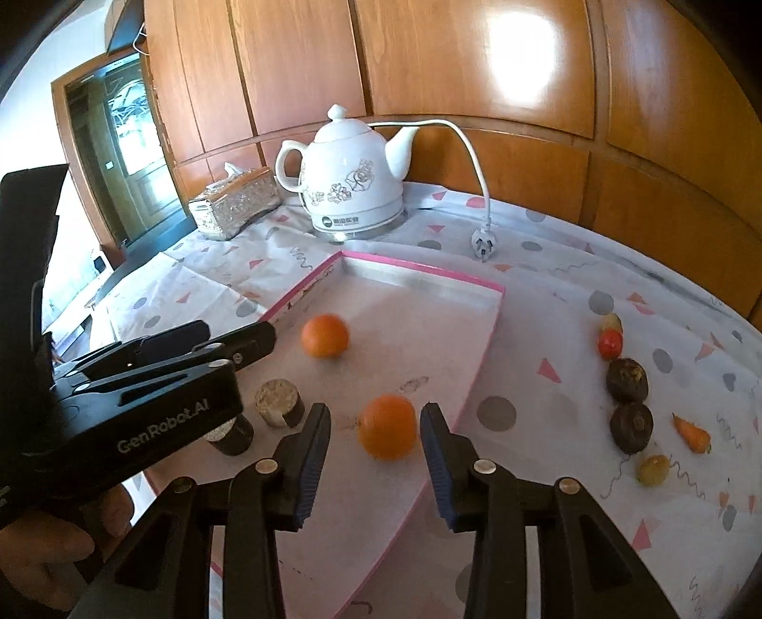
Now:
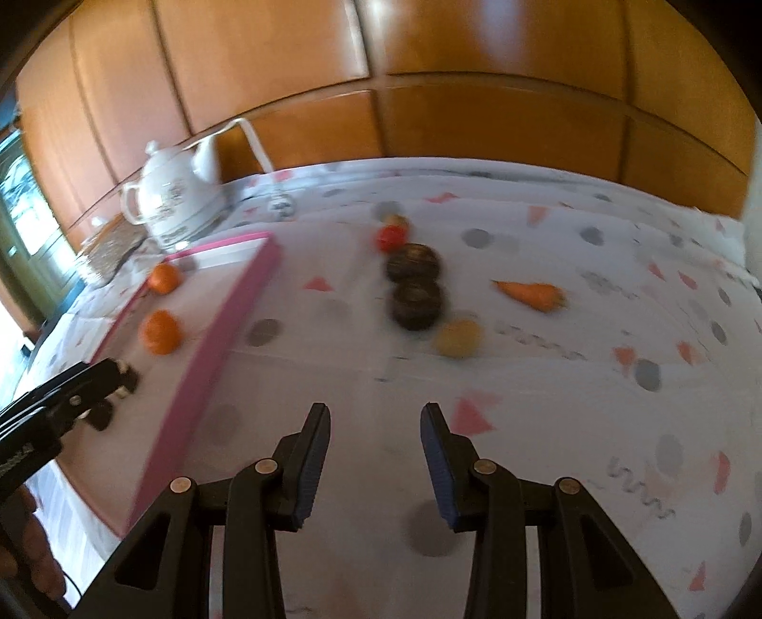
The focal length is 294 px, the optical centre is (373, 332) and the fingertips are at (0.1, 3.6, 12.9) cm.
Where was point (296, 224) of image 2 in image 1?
[511, 278]
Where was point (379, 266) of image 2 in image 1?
[597, 368]
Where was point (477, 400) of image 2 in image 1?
[650, 523]
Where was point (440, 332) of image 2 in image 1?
[642, 459]
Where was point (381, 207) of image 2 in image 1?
[597, 296]
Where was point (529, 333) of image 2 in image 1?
[684, 470]
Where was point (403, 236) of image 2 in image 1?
[621, 345]
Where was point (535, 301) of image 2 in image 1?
[694, 443]
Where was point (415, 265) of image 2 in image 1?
[637, 389]
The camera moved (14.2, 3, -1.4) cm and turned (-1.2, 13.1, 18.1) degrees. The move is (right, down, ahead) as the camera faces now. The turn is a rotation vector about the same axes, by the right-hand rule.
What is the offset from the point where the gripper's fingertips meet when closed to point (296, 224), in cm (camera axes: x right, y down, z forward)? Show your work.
Same point in image 1: (511, 278)
Lens distortion: too large to triangulate
Depth by eye: about 30.5 cm
Right of the camera: about -8.6 cm
Down from the camera: about -12.0 cm
From the fingertips = (right, down, depth) - fingertips = (-8.6, -12.0, 30.5) - (0.1, 3.6, 12.9) = (-8.7, -15.6, 17.6) cm
Between the fingers? no
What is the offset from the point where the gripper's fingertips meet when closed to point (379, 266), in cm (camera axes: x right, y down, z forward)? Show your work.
Same point in image 1: (597, 368)
Lens distortion: too large to triangulate
Depth by eye: about 25.4 cm
Right of the camera = (x - centre x) * depth / focal length = (379 - 373) * 25.4 / 294 = 0.5 cm
Down from the camera = (y - centre y) * depth / focal length = (266 - 332) * 25.4 / 294 = -5.7 cm
From the fingertips = (right, down, depth) - fingertips = (0.5, -5.7, 25.4) - (0.1, 3.6, 12.9) = (0.4, -9.3, 12.5) cm
Between the fingers? no
